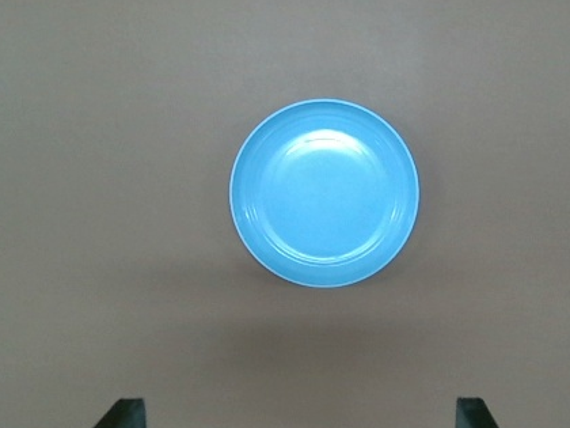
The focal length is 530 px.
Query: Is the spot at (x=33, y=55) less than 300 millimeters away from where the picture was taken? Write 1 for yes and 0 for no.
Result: 0
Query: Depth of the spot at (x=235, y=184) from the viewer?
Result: ~556 millimeters
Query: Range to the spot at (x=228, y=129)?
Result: ~571 millimeters
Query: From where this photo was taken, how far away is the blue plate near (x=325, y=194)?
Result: ~566 millimeters
